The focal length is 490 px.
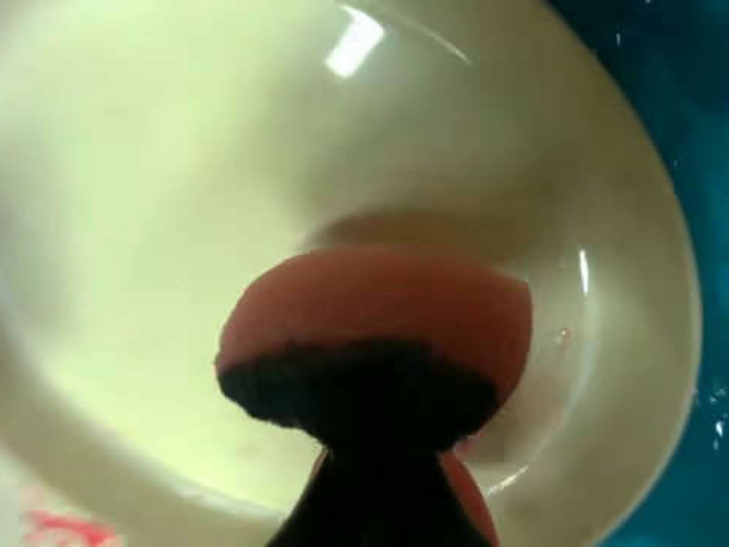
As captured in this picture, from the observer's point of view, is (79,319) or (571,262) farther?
(79,319)

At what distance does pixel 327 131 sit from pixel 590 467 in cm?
10.2

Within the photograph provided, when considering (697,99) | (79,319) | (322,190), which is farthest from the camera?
(79,319)

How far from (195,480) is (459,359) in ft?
0.37

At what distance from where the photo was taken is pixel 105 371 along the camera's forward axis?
14.8cm

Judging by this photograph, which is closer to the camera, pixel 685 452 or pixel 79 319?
pixel 685 452

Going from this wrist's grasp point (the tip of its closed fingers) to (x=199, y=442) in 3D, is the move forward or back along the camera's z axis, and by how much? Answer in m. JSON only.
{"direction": "forward", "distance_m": 0.057}

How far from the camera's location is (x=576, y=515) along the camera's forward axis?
0.12m

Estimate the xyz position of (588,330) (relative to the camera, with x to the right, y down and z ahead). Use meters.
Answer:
(0.050, 0.013, 0.109)

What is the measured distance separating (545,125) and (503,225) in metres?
0.02

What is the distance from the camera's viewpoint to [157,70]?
0.11 m

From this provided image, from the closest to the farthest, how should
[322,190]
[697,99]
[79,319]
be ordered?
[697,99], [322,190], [79,319]

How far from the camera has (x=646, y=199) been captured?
9.5 cm

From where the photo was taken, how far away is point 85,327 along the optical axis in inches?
5.60

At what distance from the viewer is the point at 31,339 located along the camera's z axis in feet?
0.48

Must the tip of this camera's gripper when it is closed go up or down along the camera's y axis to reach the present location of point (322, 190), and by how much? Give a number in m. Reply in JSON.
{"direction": "up", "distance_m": 0.053}

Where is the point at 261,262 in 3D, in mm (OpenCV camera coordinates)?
(-25, -3, 121)

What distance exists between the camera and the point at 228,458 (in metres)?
0.15

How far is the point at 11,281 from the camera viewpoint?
0.460 ft

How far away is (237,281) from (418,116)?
0.06 m

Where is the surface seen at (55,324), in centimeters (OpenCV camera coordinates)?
(-8.9, 1.5, 14.4)

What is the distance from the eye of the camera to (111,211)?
125mm

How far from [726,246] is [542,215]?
3.6 centimetres

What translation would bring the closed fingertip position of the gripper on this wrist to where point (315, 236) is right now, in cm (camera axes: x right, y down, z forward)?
(-1.4, -4.3, 2.0)

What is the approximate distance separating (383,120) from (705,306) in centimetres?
7.8

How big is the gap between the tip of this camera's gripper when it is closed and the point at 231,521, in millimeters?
90
